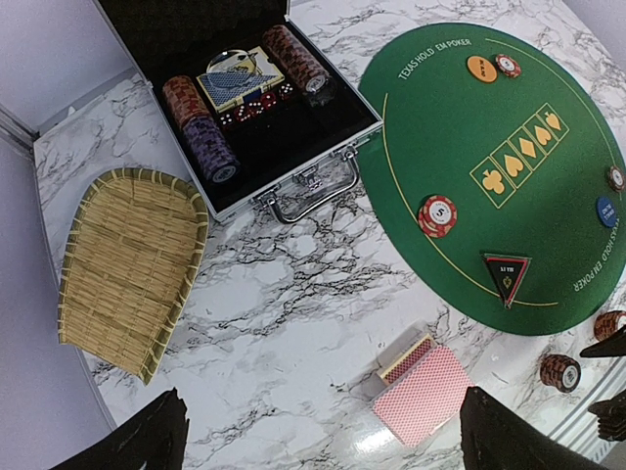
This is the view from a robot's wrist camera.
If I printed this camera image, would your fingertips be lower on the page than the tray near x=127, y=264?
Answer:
Yes
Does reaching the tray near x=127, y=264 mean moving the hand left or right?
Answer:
Left
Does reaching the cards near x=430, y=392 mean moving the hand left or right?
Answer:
Right
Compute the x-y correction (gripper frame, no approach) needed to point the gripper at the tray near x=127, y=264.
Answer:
Left: 21.1cm, then down: 6.9cm
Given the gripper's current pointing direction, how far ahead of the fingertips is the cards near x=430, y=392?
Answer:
13.2cm
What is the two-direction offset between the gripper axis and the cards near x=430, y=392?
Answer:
Right: 10.4cm, then down: 15.8cm
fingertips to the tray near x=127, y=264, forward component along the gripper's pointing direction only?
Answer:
21.7cm
